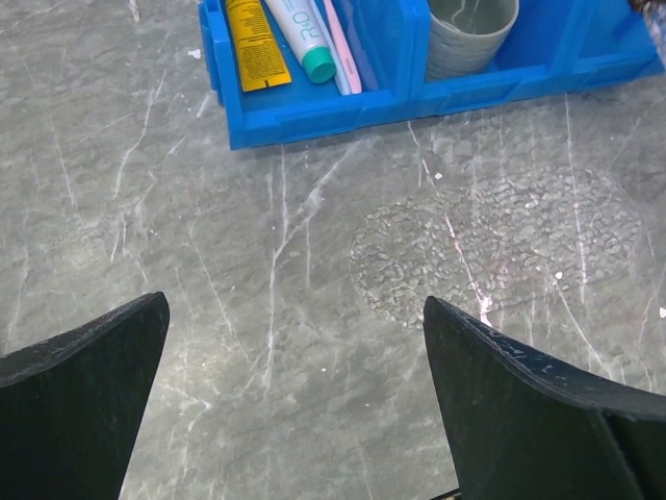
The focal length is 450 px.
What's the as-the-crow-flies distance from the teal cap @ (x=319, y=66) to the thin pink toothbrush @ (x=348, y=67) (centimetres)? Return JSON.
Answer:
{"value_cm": 3.6}
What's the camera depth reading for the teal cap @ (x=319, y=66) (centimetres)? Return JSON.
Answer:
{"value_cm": 40.8}
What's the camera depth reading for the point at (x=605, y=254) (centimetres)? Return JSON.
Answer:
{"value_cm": 43.6}
